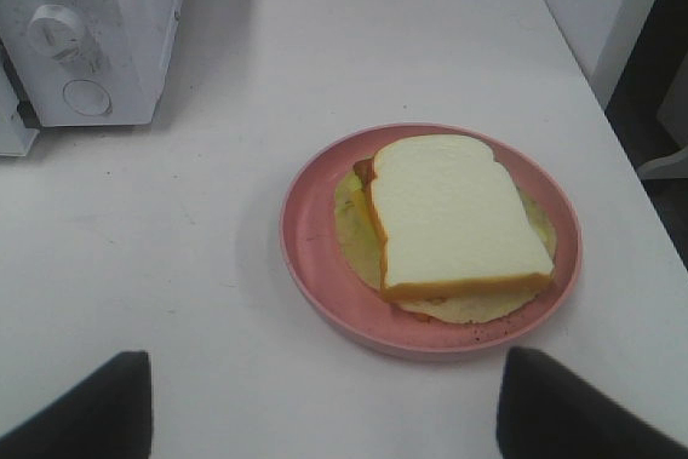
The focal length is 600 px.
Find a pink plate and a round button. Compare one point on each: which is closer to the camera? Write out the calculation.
Pink plate: at (351, 307), depth ≈ 41.1 cm
Round button: at (85, 96), depth ≈ 48.9 cm
Compare the depths: 41.1 < 48.9
Closer: pink plate
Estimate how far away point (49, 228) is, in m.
0.466
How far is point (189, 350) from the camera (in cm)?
39.8
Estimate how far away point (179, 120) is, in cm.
54.5
